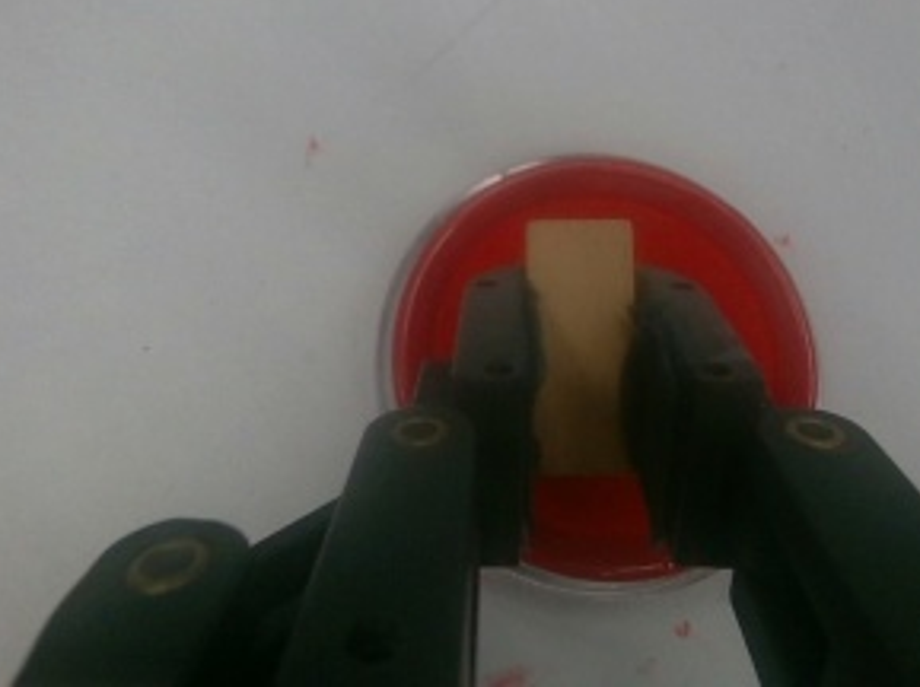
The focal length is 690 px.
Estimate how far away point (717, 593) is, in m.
0.125
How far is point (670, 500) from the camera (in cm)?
7.9
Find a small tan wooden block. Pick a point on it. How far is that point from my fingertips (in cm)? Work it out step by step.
Where the fingertips would meet: pixel (575, 345), depth ≈ 11.2 cm
Small tan wooden block: pixel (580, 249), depth ≈ 9.8 cm
Ahead = object depth - fingertip depth = 9.8 - 11.2 = -1.4 cm
Right of the fingertips ≈ 0.0 cm
Down from the fingertips ≈ -1.4 cm
Straight-line distance = √(ahead² + right² + down²) = √((-1.4)² + 0.0² + (-1.4)²) = 2.0 cm
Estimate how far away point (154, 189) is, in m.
0.136
